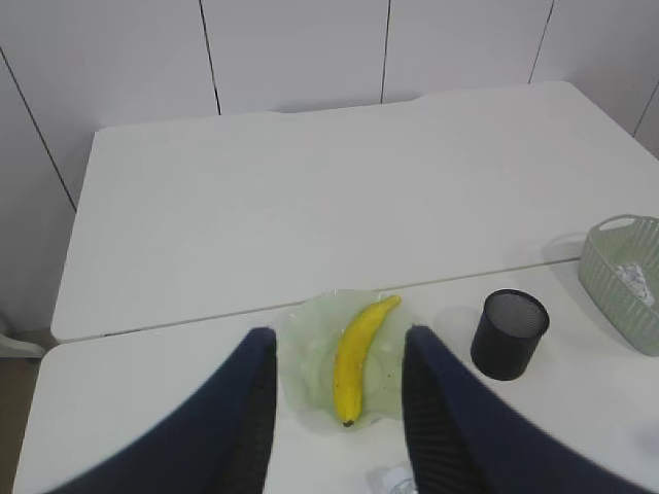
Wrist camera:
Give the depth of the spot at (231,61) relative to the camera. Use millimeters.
Roughly 1114 mm.

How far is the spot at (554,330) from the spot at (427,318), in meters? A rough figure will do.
Around 0.19 m.

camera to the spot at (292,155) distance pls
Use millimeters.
Roughly 1103 mm.

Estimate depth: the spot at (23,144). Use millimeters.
Roughly 1159 mm.

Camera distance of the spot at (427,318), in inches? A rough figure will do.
Somewhere near 31 in.

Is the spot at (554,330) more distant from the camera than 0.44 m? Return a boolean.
true

